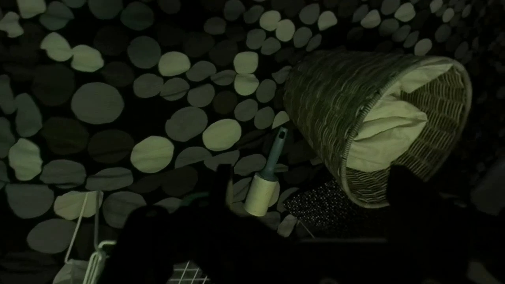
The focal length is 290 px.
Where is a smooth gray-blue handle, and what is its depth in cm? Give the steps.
Pixel: (267, 174)
Edge pixels: (266, 179), (279, 128)
Size in pixels = sqrt((279 - 266)^2 + (179 - 128)^2) = 53 px
Physical size: about 13.5 cm
Depth = focal length * physical size / size in pixels = 290 * 13.5 / 53 = 73.9 cm
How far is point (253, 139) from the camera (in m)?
0.689
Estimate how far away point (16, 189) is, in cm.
56.3
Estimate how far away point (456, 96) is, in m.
0.512
